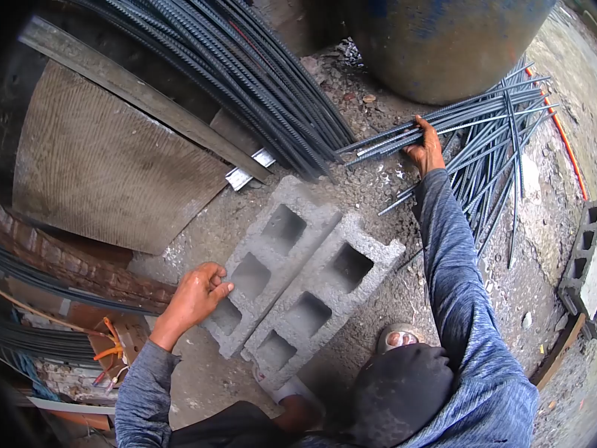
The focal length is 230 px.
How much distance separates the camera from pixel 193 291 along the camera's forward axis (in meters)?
0.330

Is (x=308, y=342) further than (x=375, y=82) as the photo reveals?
No

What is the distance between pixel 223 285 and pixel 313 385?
1.370 ft

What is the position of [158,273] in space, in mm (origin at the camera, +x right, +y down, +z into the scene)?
(-498, 170, 687)

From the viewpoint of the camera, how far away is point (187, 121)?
1.120 ft

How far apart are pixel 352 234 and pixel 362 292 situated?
0.101 m

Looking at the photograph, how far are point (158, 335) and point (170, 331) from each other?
0.075 feet

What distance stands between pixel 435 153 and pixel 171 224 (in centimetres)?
72.3

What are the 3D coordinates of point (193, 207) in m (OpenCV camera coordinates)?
(-0.301, -0.047, 0.609)

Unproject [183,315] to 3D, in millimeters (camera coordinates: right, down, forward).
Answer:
(-180, 139, 304)

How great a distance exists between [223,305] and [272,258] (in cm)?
20.6

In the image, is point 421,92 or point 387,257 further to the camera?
point 421,92

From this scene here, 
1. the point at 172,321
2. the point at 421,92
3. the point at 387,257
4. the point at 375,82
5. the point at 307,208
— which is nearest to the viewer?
the point at 172,321

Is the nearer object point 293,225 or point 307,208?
point 307,208

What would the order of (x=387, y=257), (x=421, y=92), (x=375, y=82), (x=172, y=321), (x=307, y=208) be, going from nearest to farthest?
(x=172, y=321)
(x=387, y=257)
(x=307, y=208)
(x=421, y=92)
(x=375, y=82)

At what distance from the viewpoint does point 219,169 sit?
55.1 cm

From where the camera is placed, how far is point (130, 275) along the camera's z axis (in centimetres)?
42.2

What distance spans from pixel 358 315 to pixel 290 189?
0.361 meters

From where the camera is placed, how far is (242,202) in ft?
2.053

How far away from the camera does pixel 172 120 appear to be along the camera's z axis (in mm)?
322

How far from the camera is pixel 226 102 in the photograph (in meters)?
0.351

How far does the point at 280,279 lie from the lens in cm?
39.8

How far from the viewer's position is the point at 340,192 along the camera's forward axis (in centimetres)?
57.8
